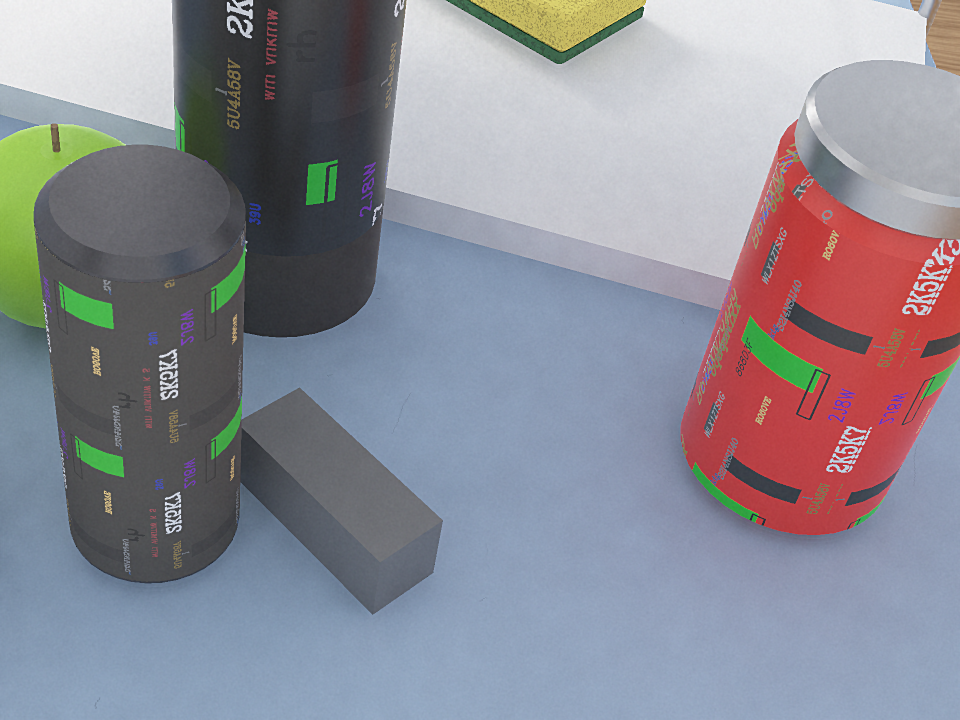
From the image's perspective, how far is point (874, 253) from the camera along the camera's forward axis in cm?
39.0

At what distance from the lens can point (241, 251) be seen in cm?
36.2

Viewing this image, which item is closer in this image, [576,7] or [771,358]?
[771,358]

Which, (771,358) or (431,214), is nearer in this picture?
(771,358)

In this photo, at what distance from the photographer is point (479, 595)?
1.464ft

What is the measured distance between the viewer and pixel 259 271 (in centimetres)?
49.2

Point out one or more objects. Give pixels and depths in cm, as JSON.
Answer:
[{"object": "can", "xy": [146, 355], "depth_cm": 35.8}, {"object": "jar", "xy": [837, 305], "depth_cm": 40.6}]

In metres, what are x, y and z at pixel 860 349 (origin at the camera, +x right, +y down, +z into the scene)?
(0.113, -0.003, 0.413)

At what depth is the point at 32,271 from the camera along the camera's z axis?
1.508ft

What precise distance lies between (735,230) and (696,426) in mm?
122

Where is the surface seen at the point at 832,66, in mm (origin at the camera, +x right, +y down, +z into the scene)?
(170, -142, 672)

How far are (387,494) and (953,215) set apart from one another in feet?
0.610

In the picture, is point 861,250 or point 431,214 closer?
point 861,250

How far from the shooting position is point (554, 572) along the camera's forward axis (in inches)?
17.98

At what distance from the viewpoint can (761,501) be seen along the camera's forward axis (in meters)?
0.468

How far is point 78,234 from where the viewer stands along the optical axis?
1.123 ft

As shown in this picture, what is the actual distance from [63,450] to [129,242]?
0.089 m

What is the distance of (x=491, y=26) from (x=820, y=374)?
0.299m
